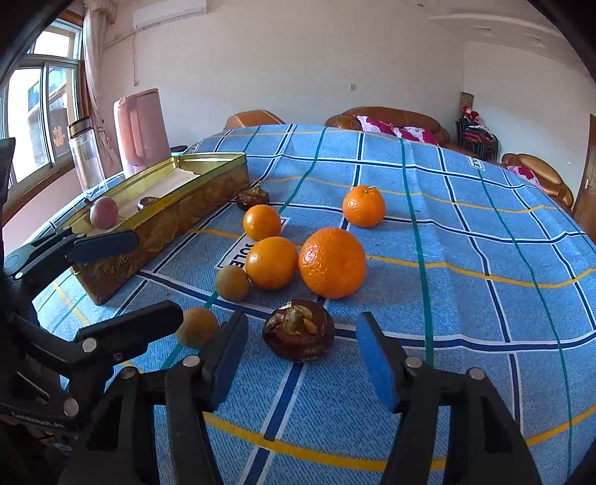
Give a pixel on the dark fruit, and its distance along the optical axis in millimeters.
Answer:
[298,330], 116 millimeters

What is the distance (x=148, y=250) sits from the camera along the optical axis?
19.8 centimetres

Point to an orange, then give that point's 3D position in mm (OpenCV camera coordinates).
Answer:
(271, 263), at (-19, 5, 152)

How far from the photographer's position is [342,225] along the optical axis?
0.24 meters

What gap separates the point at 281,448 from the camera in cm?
8.2

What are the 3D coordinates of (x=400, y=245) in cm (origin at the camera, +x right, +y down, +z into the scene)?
(9.5, -1.1, 20.5)

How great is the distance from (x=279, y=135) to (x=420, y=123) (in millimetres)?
3069

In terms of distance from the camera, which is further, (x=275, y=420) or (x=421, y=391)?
(x=275, y=420)

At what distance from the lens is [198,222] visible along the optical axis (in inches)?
10.13

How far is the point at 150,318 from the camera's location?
82 mm

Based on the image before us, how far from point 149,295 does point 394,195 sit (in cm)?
31.3

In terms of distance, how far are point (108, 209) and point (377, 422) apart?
0.38m

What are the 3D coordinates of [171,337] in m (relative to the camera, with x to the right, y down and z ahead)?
(-0.090, 0.056, 0.134)

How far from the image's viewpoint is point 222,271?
0.16 meters

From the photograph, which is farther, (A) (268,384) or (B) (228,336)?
(A) (268,384)

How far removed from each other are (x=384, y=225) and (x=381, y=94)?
3.18 meters

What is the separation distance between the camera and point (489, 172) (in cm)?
30.0

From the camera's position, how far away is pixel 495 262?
0.18 meters

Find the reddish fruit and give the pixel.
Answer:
(104, 213)

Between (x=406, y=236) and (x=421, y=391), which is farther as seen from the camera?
(x=406, y=236)
